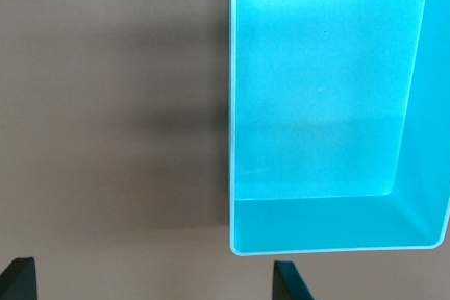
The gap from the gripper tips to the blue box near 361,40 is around 40 centimeters.
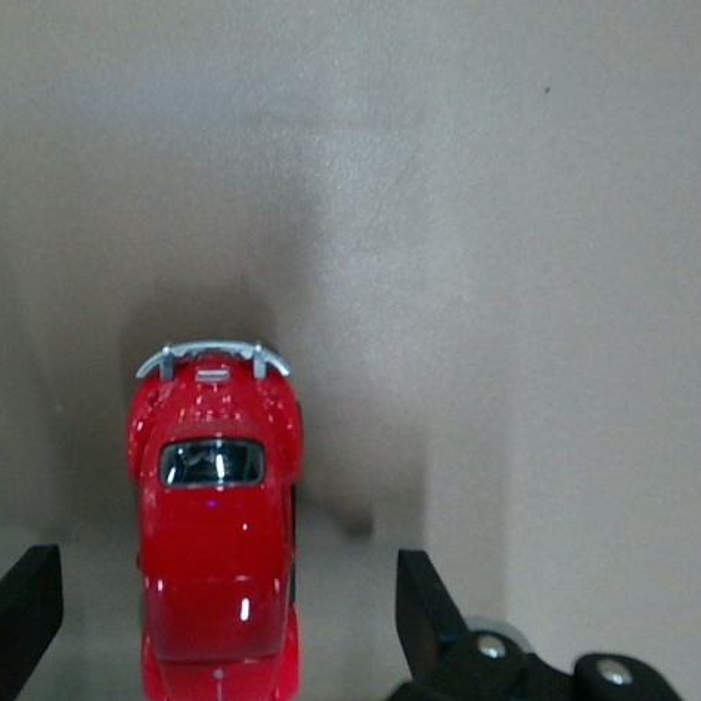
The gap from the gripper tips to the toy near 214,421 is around 6 centimeters.
